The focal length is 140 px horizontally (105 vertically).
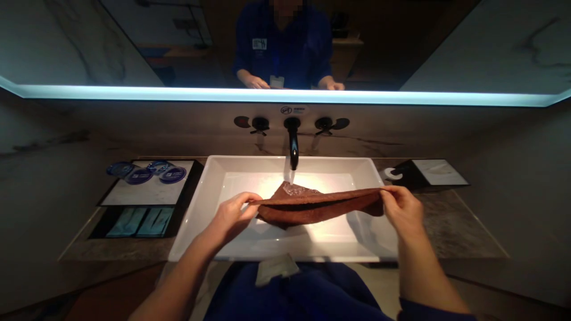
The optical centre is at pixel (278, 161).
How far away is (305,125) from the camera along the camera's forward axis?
0.484m

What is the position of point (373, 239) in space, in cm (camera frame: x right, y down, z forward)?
(30.3, 32.8, 45.0)

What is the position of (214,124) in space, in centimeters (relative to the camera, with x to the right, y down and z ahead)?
(-30.6, -23.6, 67.9)

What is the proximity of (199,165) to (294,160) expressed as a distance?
0.445 m

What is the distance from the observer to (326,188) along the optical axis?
2.073 ft

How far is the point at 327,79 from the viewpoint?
692mm

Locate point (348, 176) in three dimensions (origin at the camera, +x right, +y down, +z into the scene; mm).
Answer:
(294, 84, 593)

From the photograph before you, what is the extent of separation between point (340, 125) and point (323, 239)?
1.678 ft

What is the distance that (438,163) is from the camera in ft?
1.793

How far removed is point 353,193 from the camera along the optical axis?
1.010 feet

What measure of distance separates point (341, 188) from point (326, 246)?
29.7 centimetres

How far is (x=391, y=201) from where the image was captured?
29.5cm

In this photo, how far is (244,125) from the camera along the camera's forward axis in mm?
471

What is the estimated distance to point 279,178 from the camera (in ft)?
2.027

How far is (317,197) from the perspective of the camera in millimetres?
295
